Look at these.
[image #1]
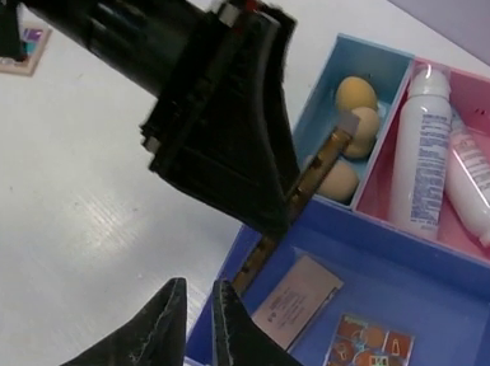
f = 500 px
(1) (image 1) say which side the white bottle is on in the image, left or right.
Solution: Right
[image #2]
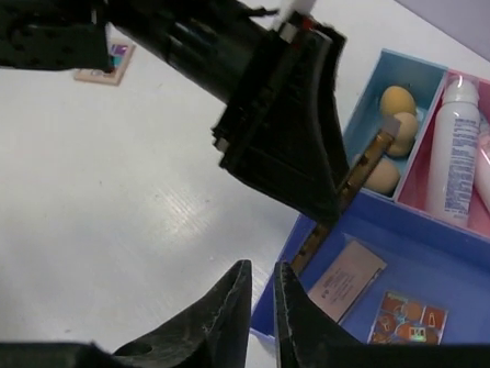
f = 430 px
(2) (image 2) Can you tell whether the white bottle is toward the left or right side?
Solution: Right
